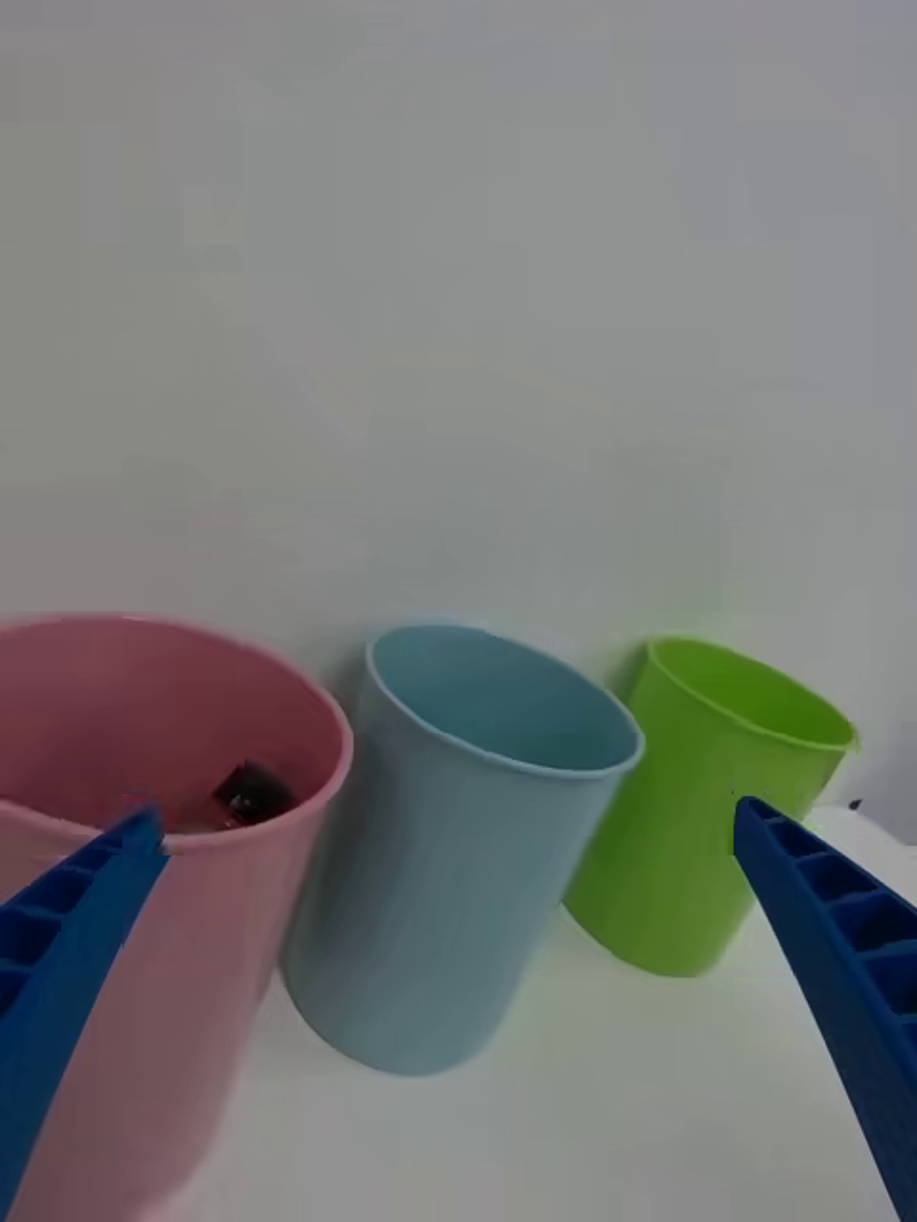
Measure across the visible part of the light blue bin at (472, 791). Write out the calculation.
Actual size ≈ 26.6 cm
Edges: (325, 1038), (531, 650)
Apparent size = √((531 − 325)² + (1038 − 650)²) = 439 px
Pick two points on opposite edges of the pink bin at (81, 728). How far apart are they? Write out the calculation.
Actual size ≈ 26.0 cm
Edges: (175, 625), (175, 1186)
Apparent size = 1186 − 625 = 561 px
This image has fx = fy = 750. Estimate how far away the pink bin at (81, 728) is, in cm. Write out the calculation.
Depth = focal length × actual size / apparent size = 750 × 26.0 / 561 = 34.8 cm
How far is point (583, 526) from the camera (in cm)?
51.7
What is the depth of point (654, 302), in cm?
46.4
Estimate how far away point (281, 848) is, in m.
0.28
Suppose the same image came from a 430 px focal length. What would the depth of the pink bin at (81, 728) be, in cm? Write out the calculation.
Depth = focal length × actual size / apparent size = 430 × 26.0 / 561 = 19.9 cm
